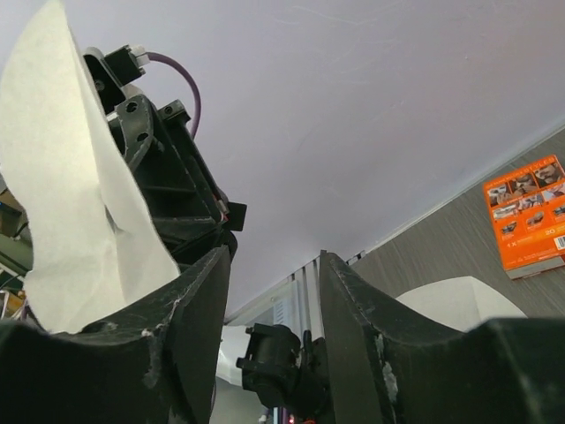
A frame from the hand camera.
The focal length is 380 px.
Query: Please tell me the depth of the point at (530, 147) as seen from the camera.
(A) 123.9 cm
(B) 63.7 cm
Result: B
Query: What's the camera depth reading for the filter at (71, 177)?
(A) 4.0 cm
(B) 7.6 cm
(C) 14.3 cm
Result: C
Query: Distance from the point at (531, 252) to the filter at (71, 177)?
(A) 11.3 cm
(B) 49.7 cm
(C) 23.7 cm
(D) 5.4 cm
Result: B
